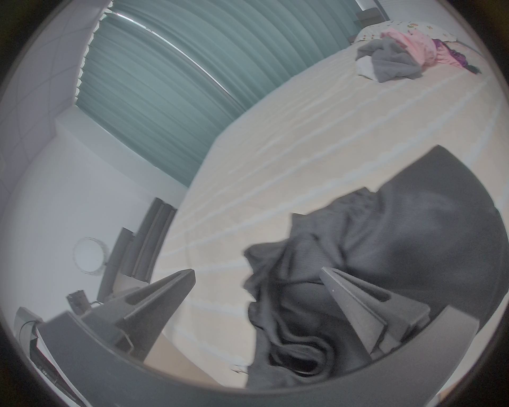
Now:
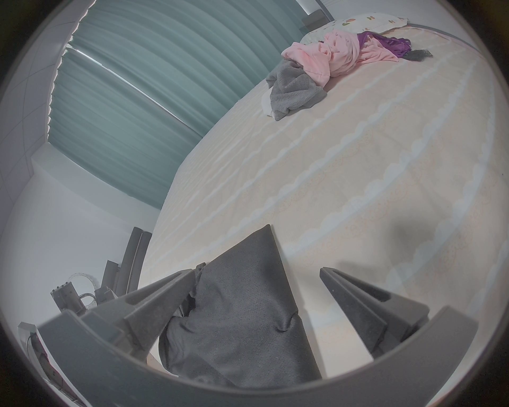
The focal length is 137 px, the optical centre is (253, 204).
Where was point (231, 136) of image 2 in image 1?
[313, 94]
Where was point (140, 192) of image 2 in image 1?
[168, 164]
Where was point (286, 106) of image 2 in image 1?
[396, 71]
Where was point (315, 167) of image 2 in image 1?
[447, 115]
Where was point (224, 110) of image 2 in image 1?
[273, 86]
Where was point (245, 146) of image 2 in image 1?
[348, 96]
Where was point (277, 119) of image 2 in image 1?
[380, 81]
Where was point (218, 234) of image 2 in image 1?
[361, 161]
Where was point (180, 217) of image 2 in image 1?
[246, 167]
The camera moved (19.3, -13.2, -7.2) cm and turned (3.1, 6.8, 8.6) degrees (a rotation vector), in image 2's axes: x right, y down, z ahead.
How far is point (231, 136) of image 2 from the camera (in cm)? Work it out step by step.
Same point in image 1: (313, 94)
Lens distortion: too large to triangulate
Depth ≈ 50.3 cm
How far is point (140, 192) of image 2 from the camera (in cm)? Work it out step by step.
Same point in image 1: (168, 164)
Lens distortion: too large to triangulate
Depth ≈ 192.2 cm
